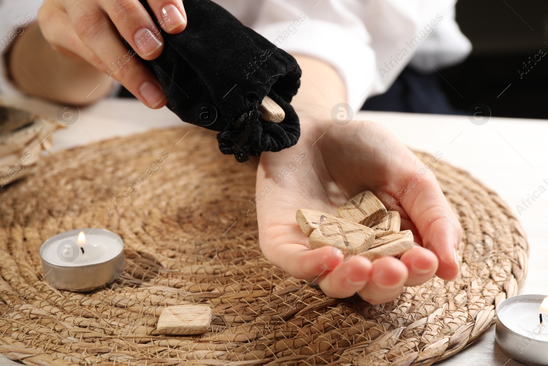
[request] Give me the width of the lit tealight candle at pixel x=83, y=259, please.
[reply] Roughly 3.9 centimeters.
